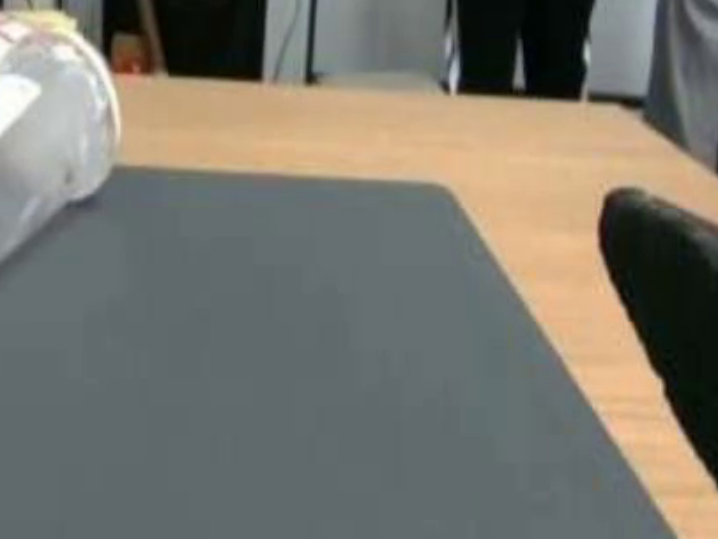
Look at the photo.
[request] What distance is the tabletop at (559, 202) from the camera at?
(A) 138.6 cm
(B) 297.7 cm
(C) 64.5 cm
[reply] C
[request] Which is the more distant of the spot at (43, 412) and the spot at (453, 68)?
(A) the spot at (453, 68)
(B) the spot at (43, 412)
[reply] A
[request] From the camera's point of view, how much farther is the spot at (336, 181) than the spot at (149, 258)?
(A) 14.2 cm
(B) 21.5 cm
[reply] A
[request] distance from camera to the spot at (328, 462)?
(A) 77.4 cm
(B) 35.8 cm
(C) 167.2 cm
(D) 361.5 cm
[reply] B
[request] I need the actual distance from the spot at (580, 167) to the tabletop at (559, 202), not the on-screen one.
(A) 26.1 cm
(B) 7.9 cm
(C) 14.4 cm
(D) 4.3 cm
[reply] B
